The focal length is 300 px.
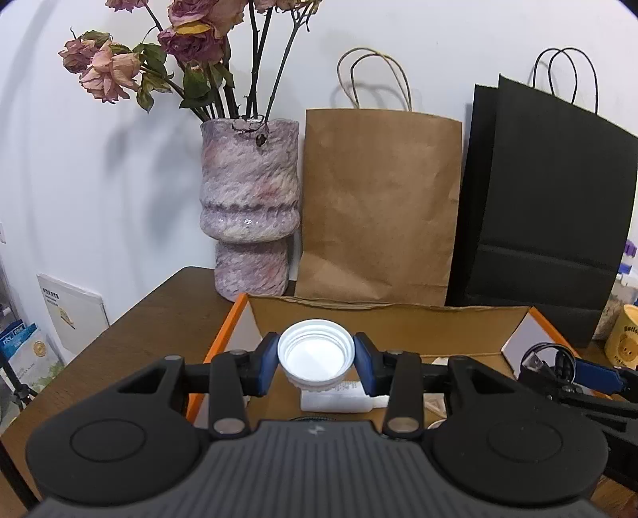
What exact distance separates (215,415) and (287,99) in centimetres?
42.3

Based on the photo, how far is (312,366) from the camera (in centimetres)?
12.6

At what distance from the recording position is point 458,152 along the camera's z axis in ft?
1.059

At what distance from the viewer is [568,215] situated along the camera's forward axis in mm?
261

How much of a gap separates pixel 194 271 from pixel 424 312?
1.214ft

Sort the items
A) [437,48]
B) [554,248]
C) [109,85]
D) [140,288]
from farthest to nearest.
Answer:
1. [140,288]
2. [437,48]
3. [554,248]
4. [109,85]

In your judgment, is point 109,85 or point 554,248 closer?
point 109,85

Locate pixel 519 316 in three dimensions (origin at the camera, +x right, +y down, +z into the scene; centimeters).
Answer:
(23.5, 5.9, 28.6)

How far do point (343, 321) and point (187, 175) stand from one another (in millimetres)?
367

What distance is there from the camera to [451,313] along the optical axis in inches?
11.27

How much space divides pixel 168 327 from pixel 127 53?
33.0cm

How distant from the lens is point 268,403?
0.244 meters

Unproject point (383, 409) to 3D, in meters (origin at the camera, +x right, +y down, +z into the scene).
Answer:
(0.059, 0.128, 0.240)

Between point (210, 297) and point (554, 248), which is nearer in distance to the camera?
point (554, 248)

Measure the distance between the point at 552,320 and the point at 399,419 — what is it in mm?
387

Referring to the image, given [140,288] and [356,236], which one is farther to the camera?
[140,288]

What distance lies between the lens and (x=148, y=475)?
0.038 m

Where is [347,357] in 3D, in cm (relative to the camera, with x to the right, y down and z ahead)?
(1.4, 4.1, 12.8)

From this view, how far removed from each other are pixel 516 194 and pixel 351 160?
0.669ft

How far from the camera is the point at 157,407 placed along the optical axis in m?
0.060

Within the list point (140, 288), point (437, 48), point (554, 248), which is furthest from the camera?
point (140, 288)

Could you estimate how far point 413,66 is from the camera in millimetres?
330

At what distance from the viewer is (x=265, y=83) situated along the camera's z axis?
377 mm
